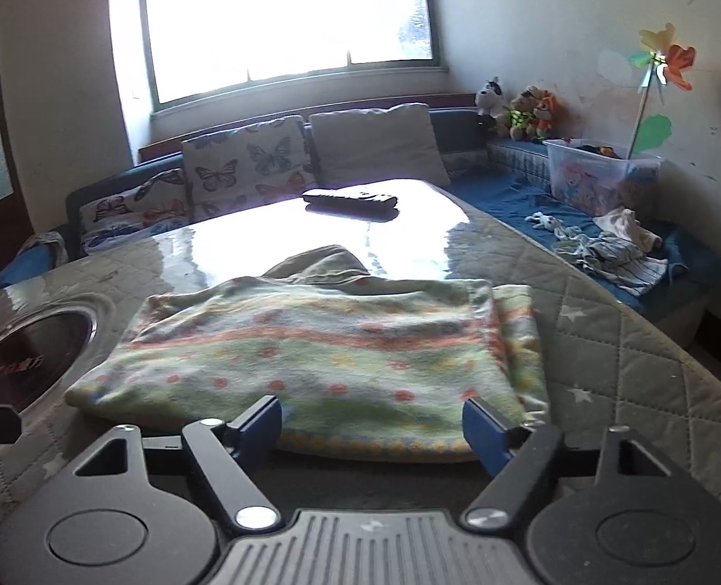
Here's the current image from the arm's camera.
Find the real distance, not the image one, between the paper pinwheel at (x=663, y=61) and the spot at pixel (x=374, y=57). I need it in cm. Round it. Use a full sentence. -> As the crow flies, the paper pinwheel at (x=663, y=61) to the spot at pixel (x=374, y=57) is 216 centimeters.
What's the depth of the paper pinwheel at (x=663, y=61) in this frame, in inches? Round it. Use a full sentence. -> The paper pinwheel at (x=663, y=61) appears at a camera distance of 32 inches.
